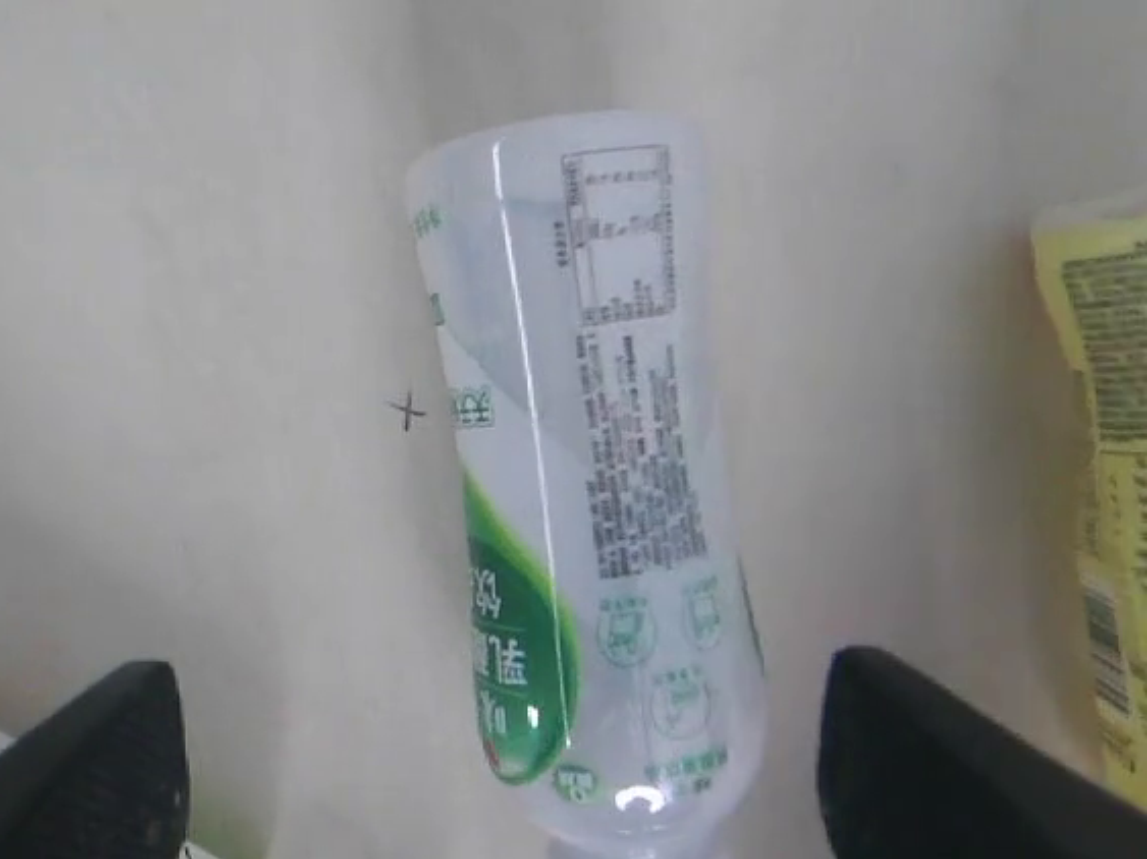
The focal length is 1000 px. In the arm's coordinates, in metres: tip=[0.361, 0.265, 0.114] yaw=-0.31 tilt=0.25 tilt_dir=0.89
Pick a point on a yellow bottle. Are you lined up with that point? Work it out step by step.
Yellow bottle: pixel (1111, 568)
Going straight down, the gripper lands at: (439, 512)
Offset right in the picture ≈ 0.161 m
Offset up in the picture ≈ -0.006 m
Picture right, in the arm's axes = (cos(yaw), sin(yaw)) = (cos(-0.31), sin(-0.31)) = (0.952, -0.305)
Picture up, in the arm's axes = (-sin(yaw), cos(yaw)) = (0.305, 0.952)
Move = offset right × picture right + offset up × picture up = 0.161 × (0.952, -0.305) + (-0.006) × (0.305, 0.952) = (0.151, -0.055) m
New position = tip + move = (0.361, 0.265) + (0.151, -0.055) = (0.512, 0.210) m
Length of the move = √(0.151² + (-0.055)²) = 0.161 m
Lined up (within 0.02 m)? 0.161 ≥ 0.02, so no
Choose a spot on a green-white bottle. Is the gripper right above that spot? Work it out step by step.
Green-white bottle: pixel (589, 511)
Going straight down, the gripper lands at: (439, 512)
Offset right in the picture ≈ 0.023 m
Offset up in the picture ≈ 0.014 m
Picture right, in the arm's axes = (cos(yaw), sin(yaw)) = (cos(-0.31), sin(-0.31)) = (0.952, -0.305)
Picture up, in the arm's axes = (-sin(yaw), cos(yaw)) = (0.305, 0.952)
Move = offset right × picture right + offset up × picture up = 0.023 × (0.952, -0.305) + 0.014 × (0.305, 0.952) = (0.026, 0.006) m
New position = tip + move = (0.361, 0.265) + (0.026, 0.006) = (0.387, 0.271) m
Length of the move = √(0.026² + 0.006²) = 0.027 m
Lined up (within 0.02 m)? 0.027 ≥ 0.02, so no
